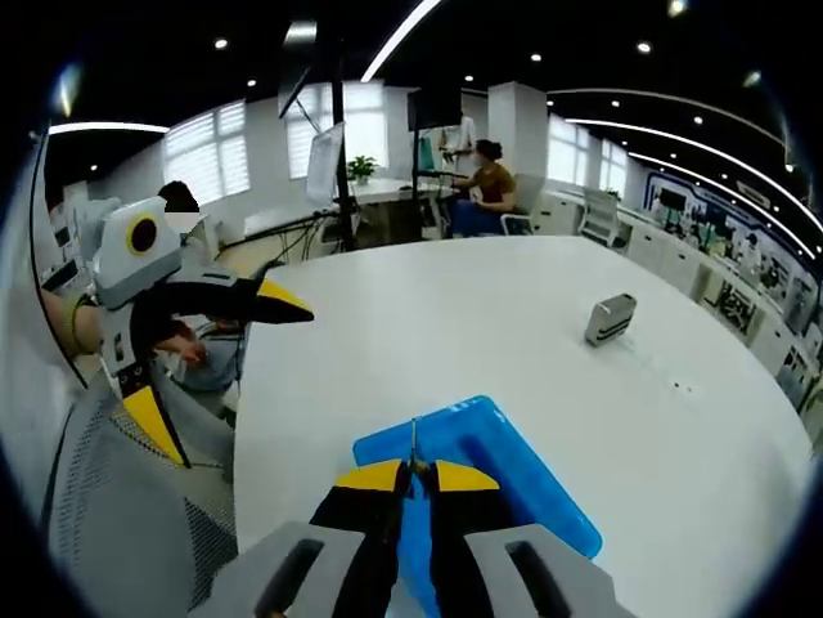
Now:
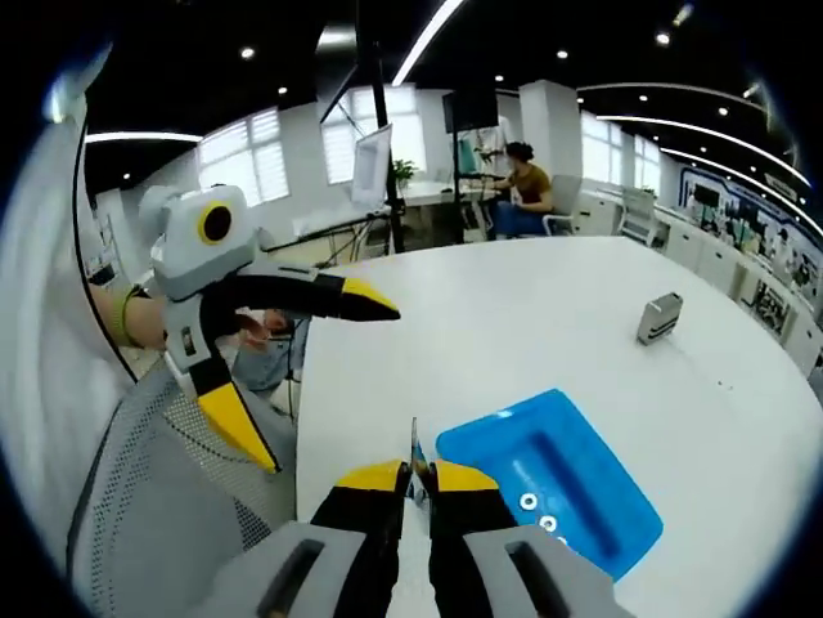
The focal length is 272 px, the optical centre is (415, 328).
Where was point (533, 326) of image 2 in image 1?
[473, 327]
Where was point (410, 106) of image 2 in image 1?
[377, 102]
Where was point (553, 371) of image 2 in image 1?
[491, 374]
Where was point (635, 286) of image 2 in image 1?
[588, 287]
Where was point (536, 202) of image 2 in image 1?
[498, 201]
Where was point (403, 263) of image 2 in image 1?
[352, 261]
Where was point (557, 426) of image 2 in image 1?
[488, 433]
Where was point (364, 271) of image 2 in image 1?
[309, 270]
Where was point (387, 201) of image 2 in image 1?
[337, 199]
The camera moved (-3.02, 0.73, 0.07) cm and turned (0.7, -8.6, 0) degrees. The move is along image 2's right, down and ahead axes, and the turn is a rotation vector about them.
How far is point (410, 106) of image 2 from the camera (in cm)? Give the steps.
In image 1: (377, 102)
Lens distortion: too large to triangulate
Depth by eye ≈ 305.7 cm
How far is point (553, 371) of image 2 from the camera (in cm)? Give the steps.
In image 1: (491, 374)
Lens distortion: too large to triangulate
Depth by eye ≈ 30.1 cm
